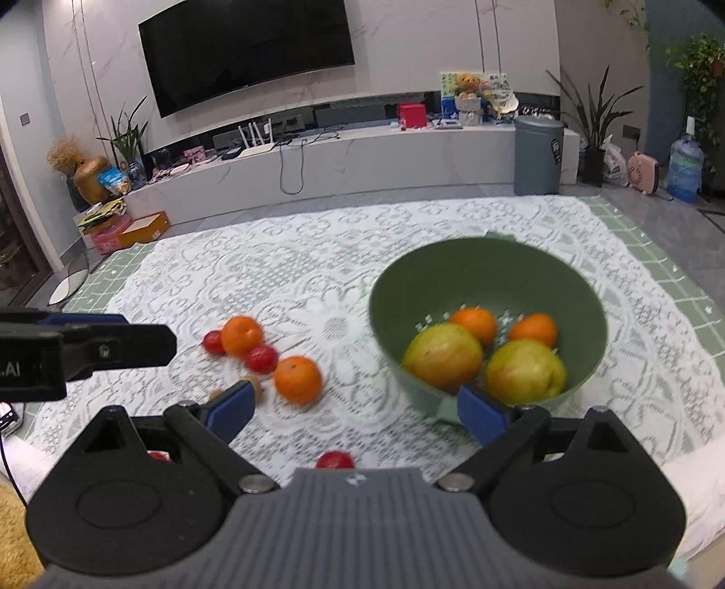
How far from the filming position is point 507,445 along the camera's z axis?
2.70 inches

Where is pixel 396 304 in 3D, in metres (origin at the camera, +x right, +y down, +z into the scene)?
(0.037, 0.000, 0.316)

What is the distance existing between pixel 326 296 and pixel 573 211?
0.475 metres

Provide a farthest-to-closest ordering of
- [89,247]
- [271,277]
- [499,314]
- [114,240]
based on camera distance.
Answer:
[89,247], [114,240], [271,277], [499,314]

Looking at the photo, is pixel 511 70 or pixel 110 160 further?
pixel 110 160

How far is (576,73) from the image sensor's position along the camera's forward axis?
1.342 meters

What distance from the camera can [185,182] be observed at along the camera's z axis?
69.35 inches

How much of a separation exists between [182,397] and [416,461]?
0.252 meters

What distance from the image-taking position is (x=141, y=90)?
5.020 feet

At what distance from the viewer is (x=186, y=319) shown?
43.4 cm

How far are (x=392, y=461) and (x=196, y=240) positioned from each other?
1.928ft

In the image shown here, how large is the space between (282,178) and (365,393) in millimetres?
1678

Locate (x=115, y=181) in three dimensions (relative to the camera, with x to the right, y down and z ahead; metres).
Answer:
(-1.657, -0.851, 1.782)

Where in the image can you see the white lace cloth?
(317, 263)

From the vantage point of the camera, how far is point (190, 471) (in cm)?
5.5

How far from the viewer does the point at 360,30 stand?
1.385 m

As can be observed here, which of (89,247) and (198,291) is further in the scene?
(89,247)

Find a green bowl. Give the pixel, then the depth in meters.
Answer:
[490, 254], 0.327 meters

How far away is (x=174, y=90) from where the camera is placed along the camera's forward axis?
1.522 metres
